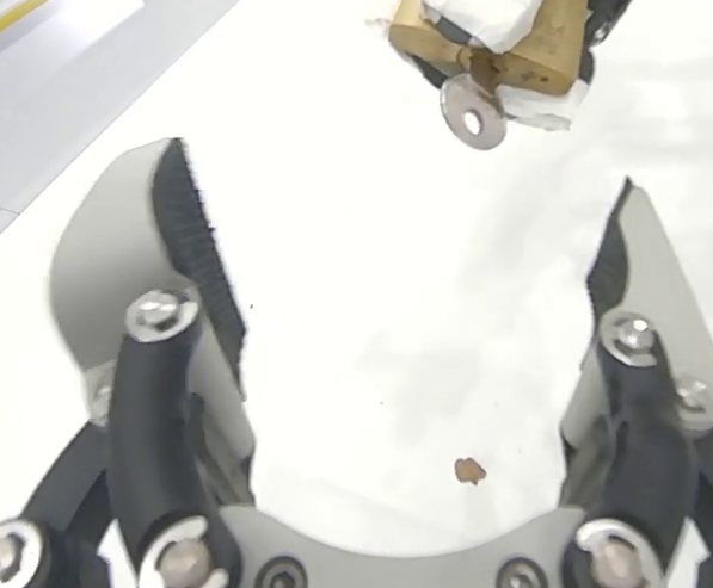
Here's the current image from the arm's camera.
(1) I wonder if the spot at 106,254 is further away from the camera than the lock at 555,33.
(A) Yes
(B) No
Solution: B
(2) What distance separates the spot at 569,19 from the camera?
(A) 210 millimeters
(B) 366 millimeters
(C) 121 millimeters
Solution: C
(3) What's the range from the camera to the spot at 374,401?
(A) 155 millimeters
(B) 81 millimeters
(C) 576 millimeters
(D) 299 millimeters
Solution: D
(4) Between the lock at 555,33 and the spot at 287,265, what's the distance?
(A) 548 millimeters
(B) 255 millimeters
(C) 174 millimeters
(D) 374 millimeters
Solution: B
(5) Of the two, the spot at 16,122 and the spot at 148,370, which is closest to the camera?
(A) the spot at 16,122
(B) the spot at 148,370
Solution: B
(6) Compare the depth of the spot at 287,265 and the spot at 449,449; which is closer to the camera?
(A) the spot at 449,449
(B) the spot at 287,265
Solution: A
(7) Determine the distance from the spot at 16,122 to the spot at 374,401.
(A) 1664 millimeters
(B) 1011 millimeters
(C) 2739 millimeters
Solution: A
(8) need distance the spot at 449,449 to the spot at 569,19
(A) 113 millimeters
(B) 707 millimeters
(C) 208 millimeters
(D) 383 millimeters
Solution: C
